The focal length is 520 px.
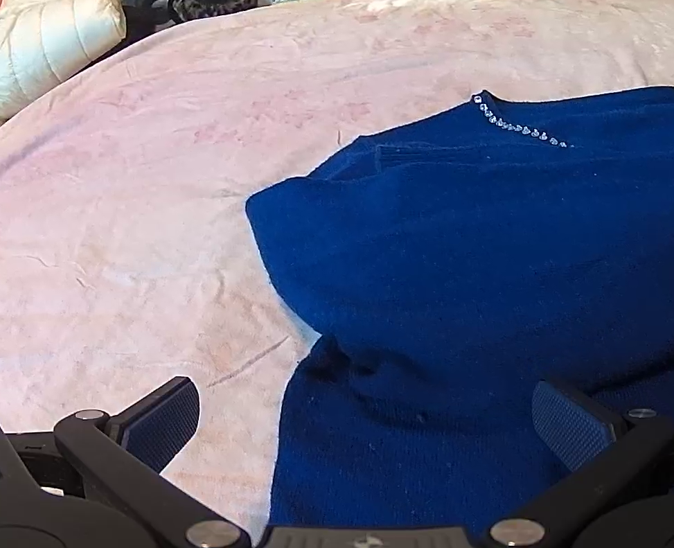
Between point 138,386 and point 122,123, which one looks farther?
point 122,123

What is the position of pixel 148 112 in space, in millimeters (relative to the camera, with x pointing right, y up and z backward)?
(-187, 156, -467)

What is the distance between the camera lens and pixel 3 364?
25.1 centimetres

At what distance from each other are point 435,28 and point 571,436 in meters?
0.490

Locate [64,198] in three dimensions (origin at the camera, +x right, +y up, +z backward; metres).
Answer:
(-0.223, 0.059, -0.377)

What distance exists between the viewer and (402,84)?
397mm

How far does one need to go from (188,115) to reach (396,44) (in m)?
0.212

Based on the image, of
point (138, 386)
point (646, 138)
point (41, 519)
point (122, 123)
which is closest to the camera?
point (41, 519)

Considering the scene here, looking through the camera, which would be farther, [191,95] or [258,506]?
[191,95]

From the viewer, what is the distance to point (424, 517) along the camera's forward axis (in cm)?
15.2

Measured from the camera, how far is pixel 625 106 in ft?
0.998

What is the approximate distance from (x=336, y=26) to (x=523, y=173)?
1.302ft

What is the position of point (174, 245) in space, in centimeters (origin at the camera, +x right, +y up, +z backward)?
(-9.6, 1.6, -29.6)

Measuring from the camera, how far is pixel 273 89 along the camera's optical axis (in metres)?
0.436

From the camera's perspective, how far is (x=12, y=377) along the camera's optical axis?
0.242 metres

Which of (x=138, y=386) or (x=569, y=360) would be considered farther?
(x=138, y=386)

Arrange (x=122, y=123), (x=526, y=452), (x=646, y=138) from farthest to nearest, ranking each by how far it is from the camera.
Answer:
(x=122, y=123) → (x=646, y=138) → (x=526, y=452)

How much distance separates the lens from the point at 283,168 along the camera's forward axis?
334 mm

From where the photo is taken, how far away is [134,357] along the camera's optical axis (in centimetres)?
23.7

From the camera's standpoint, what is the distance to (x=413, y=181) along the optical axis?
247mm

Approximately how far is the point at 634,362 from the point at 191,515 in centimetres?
16.5

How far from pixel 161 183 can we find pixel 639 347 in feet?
1.039

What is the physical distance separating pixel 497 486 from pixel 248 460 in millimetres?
92
